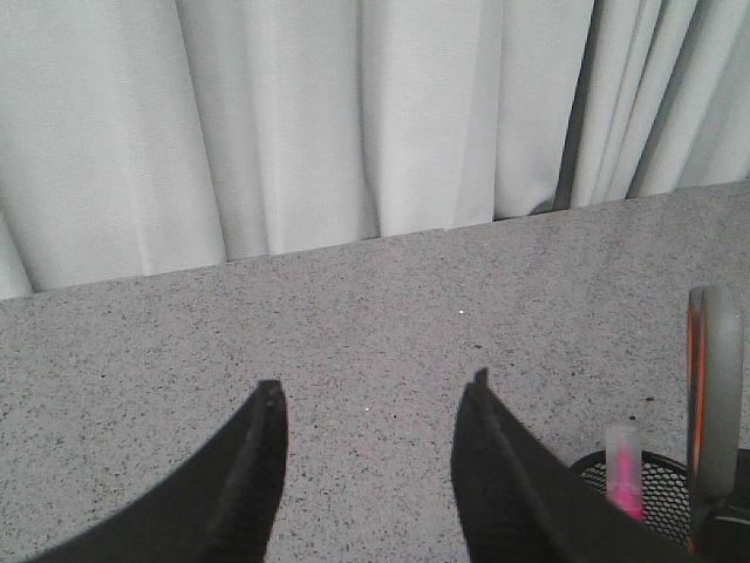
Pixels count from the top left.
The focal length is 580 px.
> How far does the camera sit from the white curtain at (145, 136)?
approximately 42.3cm
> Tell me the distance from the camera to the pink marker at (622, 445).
approximately 25.5cm
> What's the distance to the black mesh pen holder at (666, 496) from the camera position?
approximately 27.2cm
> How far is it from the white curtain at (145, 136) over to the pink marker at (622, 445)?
approximately 36.5cm
